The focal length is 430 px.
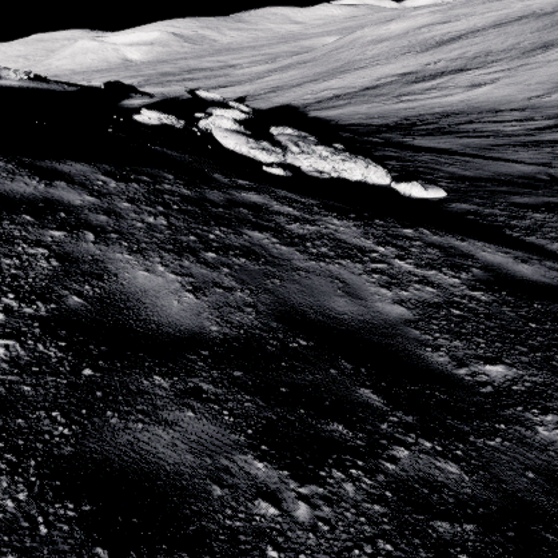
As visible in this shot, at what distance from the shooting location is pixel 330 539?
6.45ft

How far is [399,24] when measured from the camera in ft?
229

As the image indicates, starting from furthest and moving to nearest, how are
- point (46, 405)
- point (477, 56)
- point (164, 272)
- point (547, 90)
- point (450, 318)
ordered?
point (477, 56) → point (547, 90) → point (450, 318) → point (164, 272) → point (46, 405)

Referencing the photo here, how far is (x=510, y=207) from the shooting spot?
8.19 metres

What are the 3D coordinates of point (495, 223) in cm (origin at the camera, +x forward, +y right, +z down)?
(742, 347, -96)

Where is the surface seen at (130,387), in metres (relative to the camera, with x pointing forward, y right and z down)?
(2.42, -0.85, 0.61)

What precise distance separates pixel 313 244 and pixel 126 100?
66.6ft

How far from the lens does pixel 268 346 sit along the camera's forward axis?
3134 millimetres

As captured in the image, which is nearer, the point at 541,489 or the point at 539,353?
the point at 541,489

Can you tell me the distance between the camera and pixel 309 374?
116 inches

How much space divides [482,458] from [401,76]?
1597 inches

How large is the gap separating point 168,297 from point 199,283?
35 cm

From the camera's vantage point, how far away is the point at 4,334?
2.49m

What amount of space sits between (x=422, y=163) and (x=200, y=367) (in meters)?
9.94

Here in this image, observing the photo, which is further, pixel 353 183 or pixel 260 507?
pixel 353 183

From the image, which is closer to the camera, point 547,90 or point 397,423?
point 397,423

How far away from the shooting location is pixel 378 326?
379 cm

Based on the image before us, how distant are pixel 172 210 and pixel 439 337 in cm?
296

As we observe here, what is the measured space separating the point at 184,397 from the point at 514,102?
25.4 m

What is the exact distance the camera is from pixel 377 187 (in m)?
8.94

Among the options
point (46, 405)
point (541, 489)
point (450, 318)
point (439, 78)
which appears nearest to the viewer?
point (46, 405)

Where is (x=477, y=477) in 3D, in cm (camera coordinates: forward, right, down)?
(252, 100, 101)

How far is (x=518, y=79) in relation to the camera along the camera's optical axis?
2661 centimetres
